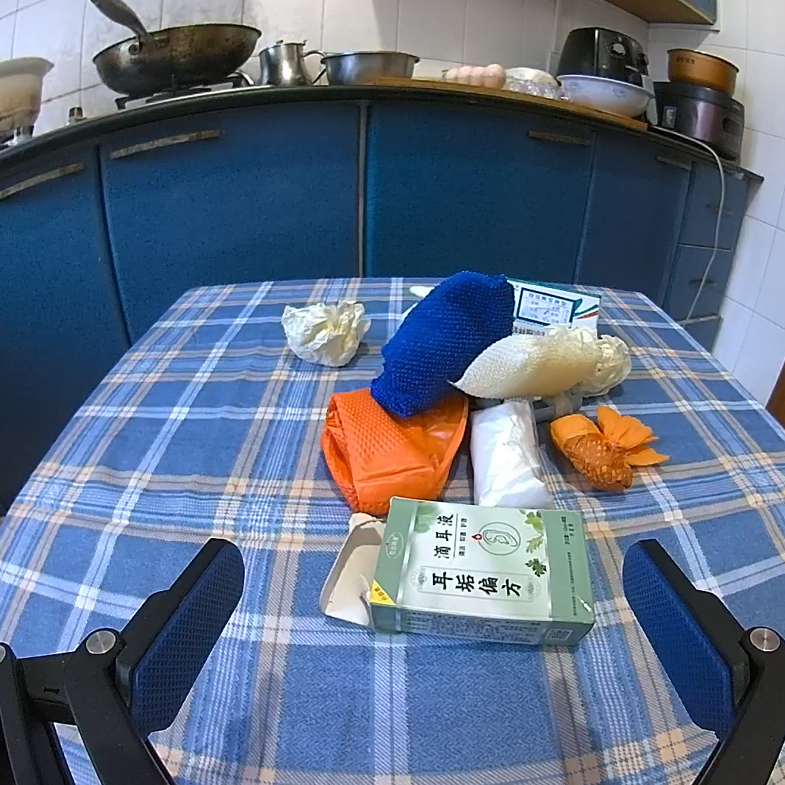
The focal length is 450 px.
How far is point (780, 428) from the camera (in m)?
0.291
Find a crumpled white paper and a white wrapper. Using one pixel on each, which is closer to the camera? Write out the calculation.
Crumpled white paper: at (327, 332), depth ≈ 30.9 cm
White wrapper: at (507, 453), depth ≈ 22.2 cm
Depths: 22.2 < 30.9
Closer to the camera: white wrapper
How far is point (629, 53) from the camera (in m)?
0.819
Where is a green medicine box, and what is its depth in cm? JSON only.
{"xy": [485, 571], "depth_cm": 16.4}
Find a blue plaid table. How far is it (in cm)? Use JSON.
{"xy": [213, 439], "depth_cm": 25.9}
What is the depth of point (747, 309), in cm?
121.6
